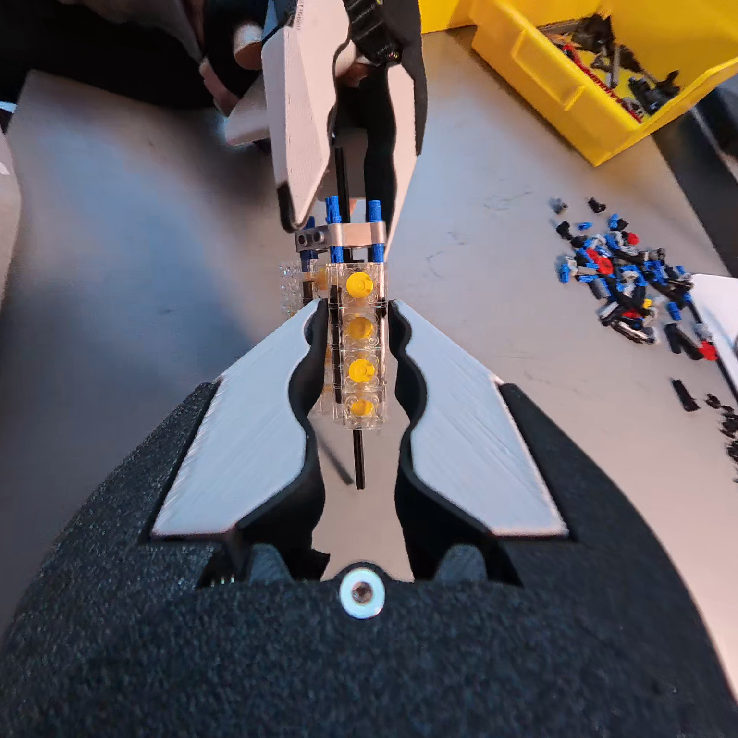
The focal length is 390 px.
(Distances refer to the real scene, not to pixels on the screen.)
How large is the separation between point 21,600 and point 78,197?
0.193 metres

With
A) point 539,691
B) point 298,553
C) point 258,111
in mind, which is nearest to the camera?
point 539,691

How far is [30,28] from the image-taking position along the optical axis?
219 millimetres

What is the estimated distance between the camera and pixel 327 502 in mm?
190

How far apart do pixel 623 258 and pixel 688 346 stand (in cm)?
8.6

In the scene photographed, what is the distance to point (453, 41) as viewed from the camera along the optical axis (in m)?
0.391

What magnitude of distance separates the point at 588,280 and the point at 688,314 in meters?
0.103

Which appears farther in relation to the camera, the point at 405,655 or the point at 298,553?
the point at 298,553

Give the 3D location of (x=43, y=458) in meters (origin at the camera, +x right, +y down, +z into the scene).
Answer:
(-0.135, 0.037, 0.161)

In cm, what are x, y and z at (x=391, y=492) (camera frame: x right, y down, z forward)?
(1.2, 6.2, 20.1)

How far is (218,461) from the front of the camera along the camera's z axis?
76mm

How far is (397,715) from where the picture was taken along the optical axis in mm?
44

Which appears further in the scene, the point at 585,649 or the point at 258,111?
the point at 258,111

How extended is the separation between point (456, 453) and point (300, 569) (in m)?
0.130

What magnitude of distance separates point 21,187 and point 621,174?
492 mm

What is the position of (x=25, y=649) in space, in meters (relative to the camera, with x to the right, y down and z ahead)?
(-0.044, 0.036, 0.051)

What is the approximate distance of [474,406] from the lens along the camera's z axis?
3.54 inches

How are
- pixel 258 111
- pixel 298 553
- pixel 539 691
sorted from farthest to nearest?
pixel 298 553 → pixel 258 111 → pixel 539 691

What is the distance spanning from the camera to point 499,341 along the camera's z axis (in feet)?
0.850

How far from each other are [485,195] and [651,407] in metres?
0.201

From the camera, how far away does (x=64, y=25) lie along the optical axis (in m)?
0.225

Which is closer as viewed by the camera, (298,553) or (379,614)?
(379,614)

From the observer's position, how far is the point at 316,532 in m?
0.184
